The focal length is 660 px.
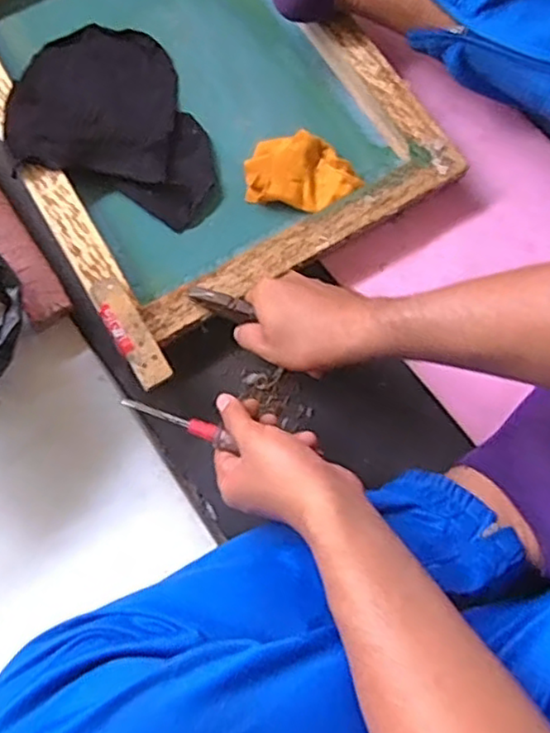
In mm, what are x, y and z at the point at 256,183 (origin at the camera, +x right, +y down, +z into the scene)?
(-18, -182, 640)

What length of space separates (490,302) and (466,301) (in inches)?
0.67

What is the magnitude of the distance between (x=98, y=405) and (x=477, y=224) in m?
0.40

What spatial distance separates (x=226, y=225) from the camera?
636 millimetres

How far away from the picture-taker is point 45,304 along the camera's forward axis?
1.882ft

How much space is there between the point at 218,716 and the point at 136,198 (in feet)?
1.41

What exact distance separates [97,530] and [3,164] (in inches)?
13.80

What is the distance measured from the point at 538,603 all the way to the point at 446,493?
91 mm

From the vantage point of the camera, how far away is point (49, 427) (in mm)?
598

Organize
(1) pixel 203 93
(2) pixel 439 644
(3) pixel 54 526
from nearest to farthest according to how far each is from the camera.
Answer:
1. (2) pixel 439 644
2. (3) pixel 54 526
3. (1) pixel 203 93

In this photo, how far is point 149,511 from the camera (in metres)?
0.60

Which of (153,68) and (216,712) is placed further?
(153,68)

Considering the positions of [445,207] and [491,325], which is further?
[445,207]

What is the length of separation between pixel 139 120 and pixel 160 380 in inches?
10.46

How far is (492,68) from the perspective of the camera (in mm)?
594

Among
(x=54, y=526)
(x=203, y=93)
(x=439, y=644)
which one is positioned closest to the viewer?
(x=439, y=644)

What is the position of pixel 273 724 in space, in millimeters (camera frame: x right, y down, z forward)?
(-4, 206, 430)

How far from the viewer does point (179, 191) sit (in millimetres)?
627

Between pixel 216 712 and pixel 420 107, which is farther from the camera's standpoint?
pixel 420 107

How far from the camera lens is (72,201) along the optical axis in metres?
0.59

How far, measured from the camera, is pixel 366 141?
67.0cm

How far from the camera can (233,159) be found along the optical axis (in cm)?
65.3

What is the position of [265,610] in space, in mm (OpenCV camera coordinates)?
(-9, 160, 477)
